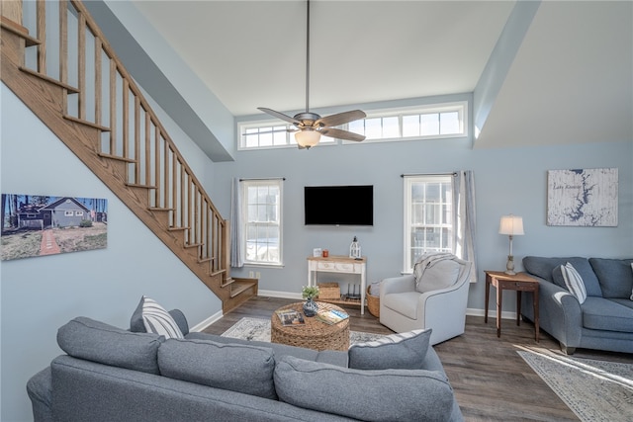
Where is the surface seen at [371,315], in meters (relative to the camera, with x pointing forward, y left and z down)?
(3.85, -0.81, 1.54)

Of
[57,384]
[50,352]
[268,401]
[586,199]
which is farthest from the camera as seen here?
[586,199]

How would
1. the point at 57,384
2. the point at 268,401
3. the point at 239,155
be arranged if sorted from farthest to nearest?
the point at 239,155
the point at 57,384
the point at 268,401

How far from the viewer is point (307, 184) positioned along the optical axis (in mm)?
4523

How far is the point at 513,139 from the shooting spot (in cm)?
360

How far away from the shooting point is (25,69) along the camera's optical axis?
1723 millimetres

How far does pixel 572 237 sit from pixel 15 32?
5.92 meters

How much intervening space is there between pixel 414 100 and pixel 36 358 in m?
4.97

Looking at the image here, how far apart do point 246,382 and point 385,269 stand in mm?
3393

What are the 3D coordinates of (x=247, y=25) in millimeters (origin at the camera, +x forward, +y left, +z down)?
(2791, 730, -1975)

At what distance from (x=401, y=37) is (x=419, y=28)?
0.20 m

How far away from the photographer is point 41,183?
6.00 feet

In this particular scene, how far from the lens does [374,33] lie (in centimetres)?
281

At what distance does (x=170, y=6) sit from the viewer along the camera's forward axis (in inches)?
104

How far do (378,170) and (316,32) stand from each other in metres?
2.14

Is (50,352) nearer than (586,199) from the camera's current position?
Yes

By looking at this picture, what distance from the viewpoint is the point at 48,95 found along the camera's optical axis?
188 centimetres

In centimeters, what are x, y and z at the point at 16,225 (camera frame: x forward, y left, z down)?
(168, 192, 9)

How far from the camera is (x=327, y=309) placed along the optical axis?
2.84 meters

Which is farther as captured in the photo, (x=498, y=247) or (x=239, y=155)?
(x=239, y=155)

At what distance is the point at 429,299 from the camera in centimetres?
289

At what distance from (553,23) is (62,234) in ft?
13.9
